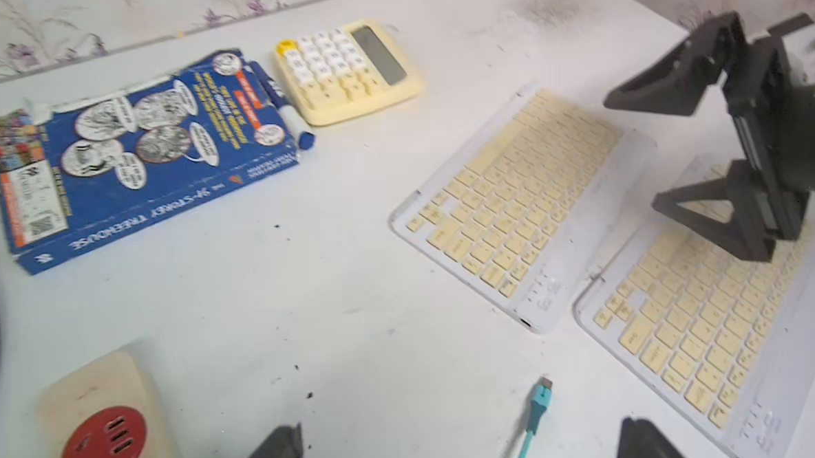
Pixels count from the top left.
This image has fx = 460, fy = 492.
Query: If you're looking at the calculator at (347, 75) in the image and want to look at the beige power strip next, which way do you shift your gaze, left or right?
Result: Left
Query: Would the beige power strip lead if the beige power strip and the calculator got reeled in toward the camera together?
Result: Yes
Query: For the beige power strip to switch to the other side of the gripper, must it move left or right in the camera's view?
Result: Right
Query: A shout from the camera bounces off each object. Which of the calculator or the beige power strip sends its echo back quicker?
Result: The beige power strip
